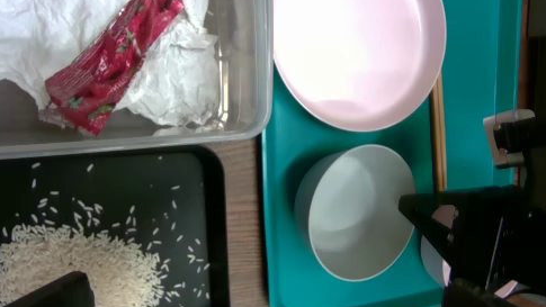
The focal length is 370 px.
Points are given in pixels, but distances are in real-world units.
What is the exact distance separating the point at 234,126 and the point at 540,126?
0.743ft

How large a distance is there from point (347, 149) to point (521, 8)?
262 mm

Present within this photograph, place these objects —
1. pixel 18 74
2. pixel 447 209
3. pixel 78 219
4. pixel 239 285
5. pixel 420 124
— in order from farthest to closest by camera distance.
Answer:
pixel 420 124 > pixel 239 285 > pixel 447 209 > pixel 78 219 > pixel 18 74

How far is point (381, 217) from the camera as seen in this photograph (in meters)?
0.369

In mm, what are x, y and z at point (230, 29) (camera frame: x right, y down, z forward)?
(-36, -104, 311)

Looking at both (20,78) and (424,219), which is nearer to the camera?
(20,78)

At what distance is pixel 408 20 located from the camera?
376mm

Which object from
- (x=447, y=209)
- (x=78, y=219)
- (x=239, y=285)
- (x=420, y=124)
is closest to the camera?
(x=78, y=219)

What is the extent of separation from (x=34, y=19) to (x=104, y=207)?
14.8cm

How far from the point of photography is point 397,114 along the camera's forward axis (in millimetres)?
365

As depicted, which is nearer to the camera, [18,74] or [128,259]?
[18,74]

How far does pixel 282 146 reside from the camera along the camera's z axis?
34.5 cm

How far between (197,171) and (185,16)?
128 mm

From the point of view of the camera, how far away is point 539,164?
0.250 metres

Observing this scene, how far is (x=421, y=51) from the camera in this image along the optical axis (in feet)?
1.249

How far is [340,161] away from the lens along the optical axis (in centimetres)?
35.1

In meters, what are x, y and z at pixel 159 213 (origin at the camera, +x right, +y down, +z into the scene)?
(-0.098, 0.051, 0.312)

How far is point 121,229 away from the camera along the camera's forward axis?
0.991 ft

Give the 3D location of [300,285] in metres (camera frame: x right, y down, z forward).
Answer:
(0.027, 0.132, 0.362)

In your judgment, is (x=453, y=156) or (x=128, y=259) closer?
(x=128, y=259)

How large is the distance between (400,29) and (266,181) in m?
0.207

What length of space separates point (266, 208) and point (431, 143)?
7.94 inches

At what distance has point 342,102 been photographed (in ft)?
1.178
